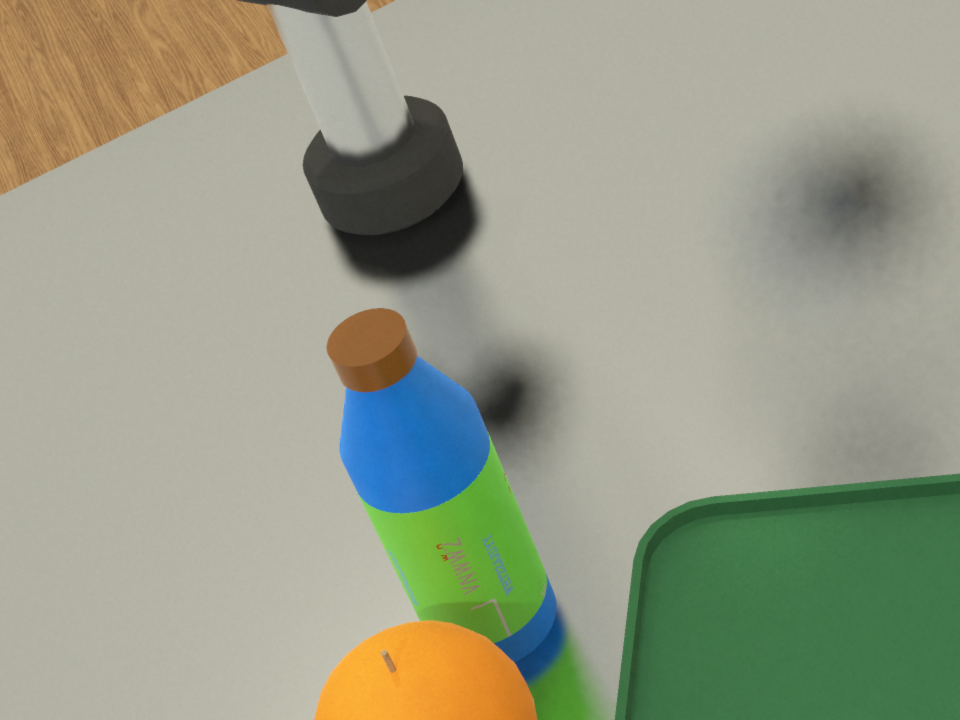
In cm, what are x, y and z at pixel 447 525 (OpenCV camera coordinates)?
(-1.2, 6.1, 76.1)

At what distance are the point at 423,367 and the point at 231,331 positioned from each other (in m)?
0.299

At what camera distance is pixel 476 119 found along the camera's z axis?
43.19 inches

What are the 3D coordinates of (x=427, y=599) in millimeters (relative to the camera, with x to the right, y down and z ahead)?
(-20, 93, 793)

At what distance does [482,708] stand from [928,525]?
0.200 meters

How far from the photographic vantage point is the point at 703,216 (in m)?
0.982

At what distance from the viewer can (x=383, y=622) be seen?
85.2 cm

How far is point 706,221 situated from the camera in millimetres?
979

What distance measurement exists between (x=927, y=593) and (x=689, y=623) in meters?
0.092

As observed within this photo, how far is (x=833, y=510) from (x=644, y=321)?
15.7 cm

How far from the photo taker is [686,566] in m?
0.822

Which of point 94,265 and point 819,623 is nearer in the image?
point 819,623

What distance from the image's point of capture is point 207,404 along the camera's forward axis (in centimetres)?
98.9

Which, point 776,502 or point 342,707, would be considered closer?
point 342,707

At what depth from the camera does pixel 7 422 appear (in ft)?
3.363

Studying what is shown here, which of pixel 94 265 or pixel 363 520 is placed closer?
pixel 363 520

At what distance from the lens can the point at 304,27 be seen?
0.978 meters
